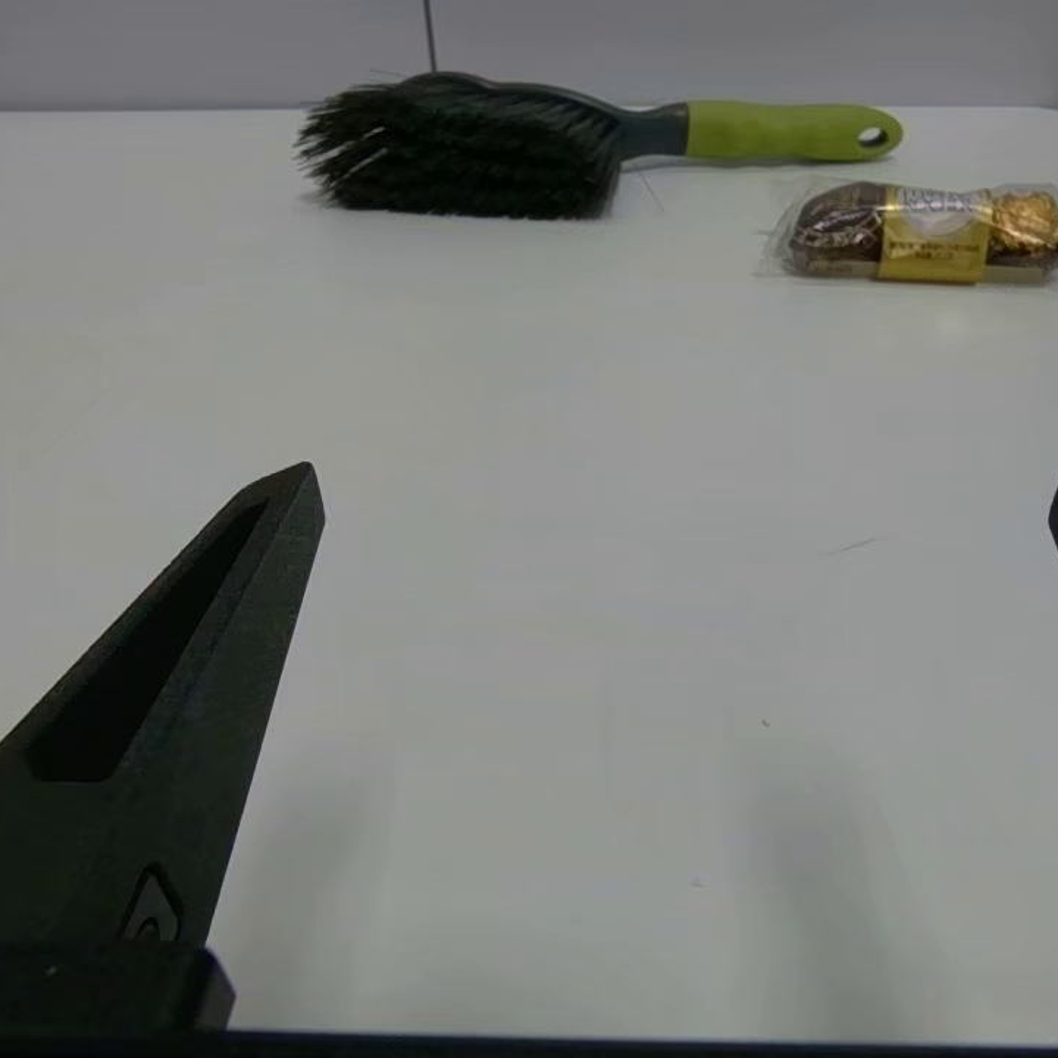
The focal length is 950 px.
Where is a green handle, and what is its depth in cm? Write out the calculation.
Pixel: (741, 130)
Endpoints: (690, 129), (903, 134)
Size in the image = √((903 − 690)² + (134 − 129)²) = 213 px
Physical size ≈ 11.4 cm
Depth = focal length × physical size ÷ size in the image = 950 × 11.4 ÷ 213 = 50.8 cm
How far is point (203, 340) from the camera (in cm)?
37.2
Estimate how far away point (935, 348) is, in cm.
37.2
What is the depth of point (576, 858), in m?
0.211
